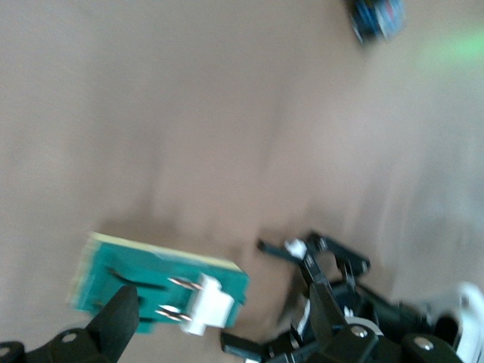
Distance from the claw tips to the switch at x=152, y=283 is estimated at 2 inches.
